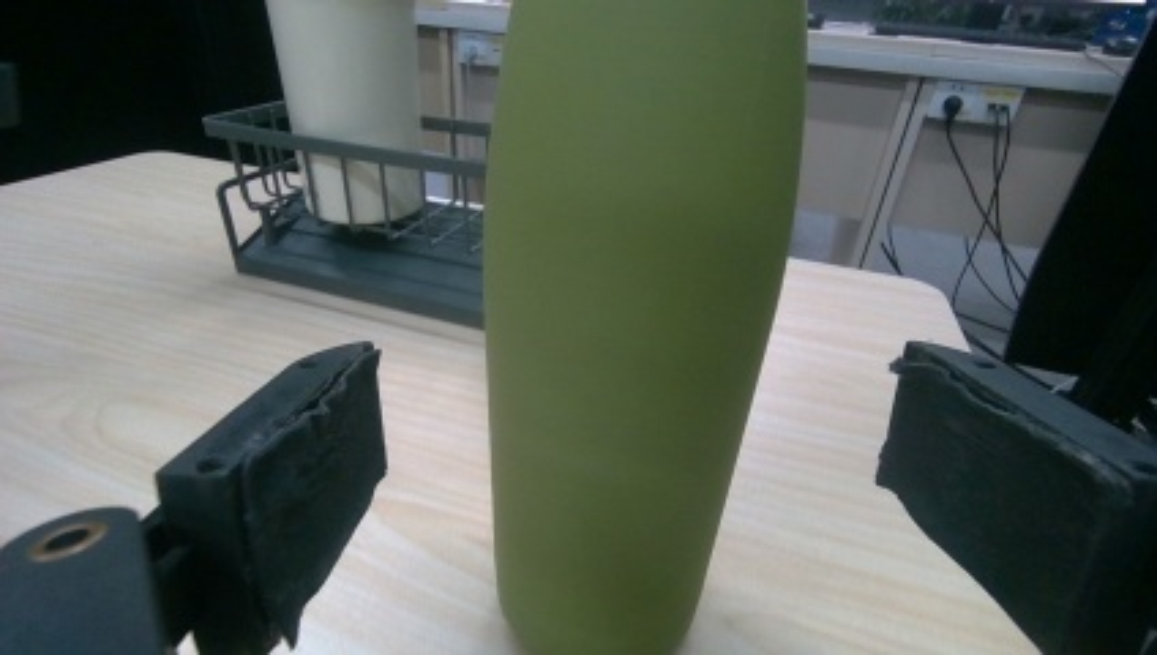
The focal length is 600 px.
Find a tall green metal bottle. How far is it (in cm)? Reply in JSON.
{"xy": [648, 118], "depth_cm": 10.0}
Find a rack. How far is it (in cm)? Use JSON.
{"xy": [402, 263], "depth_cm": 39.3}
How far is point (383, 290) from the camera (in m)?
0.38
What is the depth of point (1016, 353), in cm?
125.2
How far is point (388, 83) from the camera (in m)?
0.34
